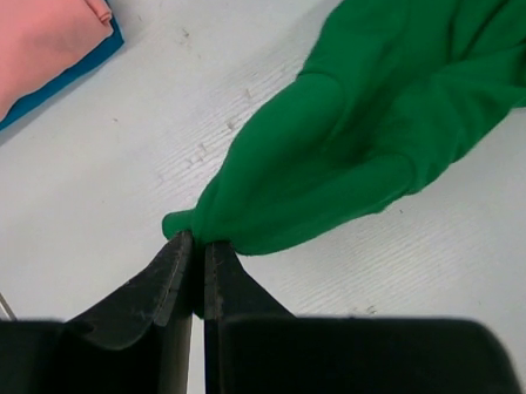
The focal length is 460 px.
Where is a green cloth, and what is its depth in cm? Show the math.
Pixel: (472, 26)
Edge pixels: (339, 5), (448, 164)
Size in the image = sqrt((448 - 339)**2 + (164 - 5)**2) = 193 px
Real size ~ 14.0 cm
Depth = focal length * real size / size in the image = 460 * 14.0 / 193 = 33.4 cm
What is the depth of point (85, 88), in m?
0.408
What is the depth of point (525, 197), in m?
0.346
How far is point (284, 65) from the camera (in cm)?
37.2
